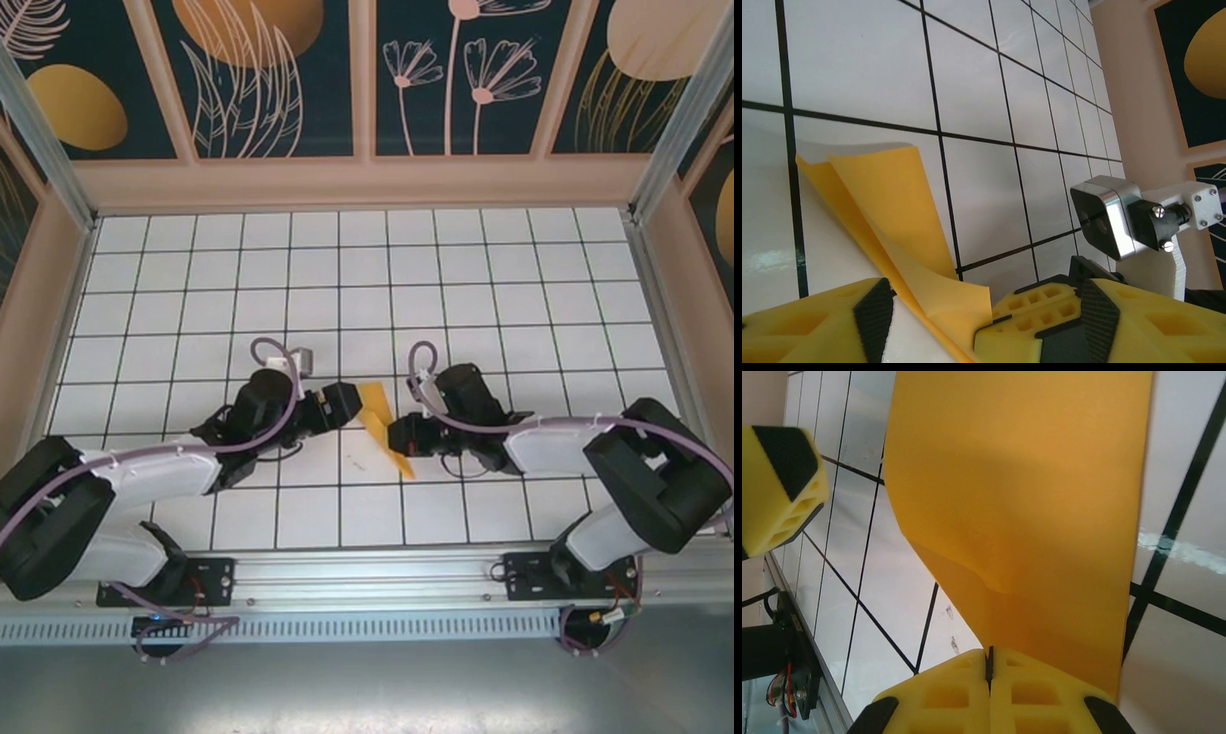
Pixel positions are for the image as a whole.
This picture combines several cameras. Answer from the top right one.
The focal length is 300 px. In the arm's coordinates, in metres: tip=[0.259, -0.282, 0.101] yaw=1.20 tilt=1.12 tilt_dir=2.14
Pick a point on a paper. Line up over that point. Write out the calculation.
Paper: at (885, 196)
Going straight down, the gripper lands at: (844, 290)
Gap right in the picture ≈ 0.015 m
Gap up in the picture ≈ 0.053 m
Picture right, in the arm's axes = (cos(yaw), sin(yaw)) = (cos(1.20), sin(1.20)) = (0.362, 0.932)
Picture up, in the arm's axes = (-sin(yaw), cos(yaw)) = (-0.932, 0.362)
Move = gap right × picture right + gap up × picture up = 0.015 × (0.362, 0.932) + 0.053 × (-0.932, 0.362) = (-0.044, 0.033) m
Goal = tip + move = (0.259, -0.282) + (-0.044, 0.033) = (0.215, -0.249) m
Length of the move = √((-0.044)² + 0.033²) = 0.055 m
Lined up to begin with (within 0.02 m)? 0.055 ≥ 0.02, so no
